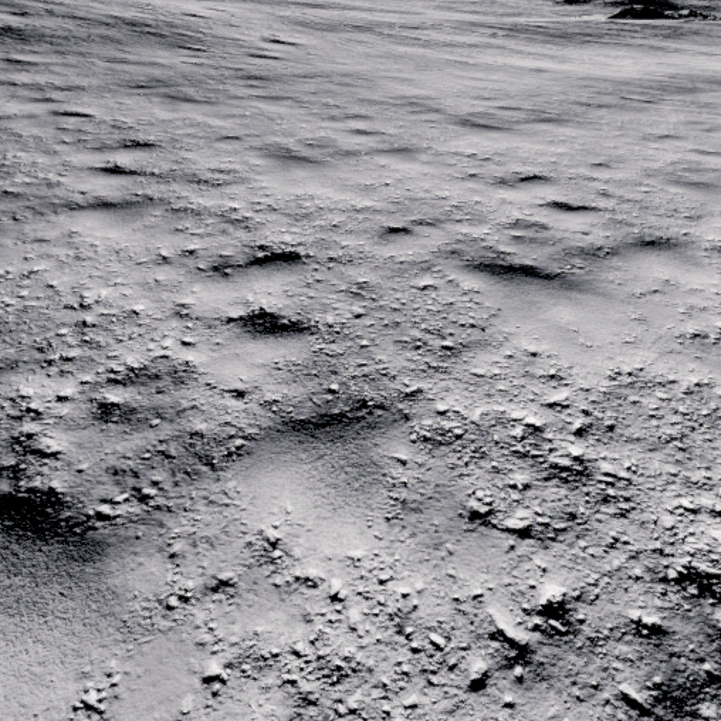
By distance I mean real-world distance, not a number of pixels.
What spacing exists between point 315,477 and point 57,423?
63.8 inches

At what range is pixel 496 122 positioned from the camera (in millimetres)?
8884

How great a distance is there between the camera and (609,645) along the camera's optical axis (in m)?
1.88

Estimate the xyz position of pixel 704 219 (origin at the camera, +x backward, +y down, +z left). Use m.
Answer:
(-5.25, -1.69, -4.11)

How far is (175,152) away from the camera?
21.8 ft

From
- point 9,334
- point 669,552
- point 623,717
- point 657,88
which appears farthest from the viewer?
point 657,88

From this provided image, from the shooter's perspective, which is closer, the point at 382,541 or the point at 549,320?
the point at 382,541

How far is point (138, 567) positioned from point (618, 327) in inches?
142

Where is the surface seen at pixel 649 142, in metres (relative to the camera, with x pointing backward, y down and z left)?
(-7.85, -3.90, -5.17)

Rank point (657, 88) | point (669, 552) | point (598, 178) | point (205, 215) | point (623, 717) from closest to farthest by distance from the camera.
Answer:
point (623, 717) → point (669, 552) → point (205, 215) → point (598, 178) → point (657, 88)

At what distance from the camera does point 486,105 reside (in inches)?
393

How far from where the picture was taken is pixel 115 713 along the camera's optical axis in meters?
1.76

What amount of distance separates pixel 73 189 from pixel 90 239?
144 centimetres

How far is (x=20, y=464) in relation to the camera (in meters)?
2.58

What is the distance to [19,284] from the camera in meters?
3.93

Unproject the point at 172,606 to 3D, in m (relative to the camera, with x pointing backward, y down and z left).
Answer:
(-2.04, 1.07, 0.82)

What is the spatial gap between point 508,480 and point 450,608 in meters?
0.76

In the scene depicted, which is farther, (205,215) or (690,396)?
(205,215)

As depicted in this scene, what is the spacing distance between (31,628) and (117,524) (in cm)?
49

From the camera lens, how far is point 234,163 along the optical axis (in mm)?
6425

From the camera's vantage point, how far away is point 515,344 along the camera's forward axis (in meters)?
3.44

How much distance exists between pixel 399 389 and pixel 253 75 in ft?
37.5
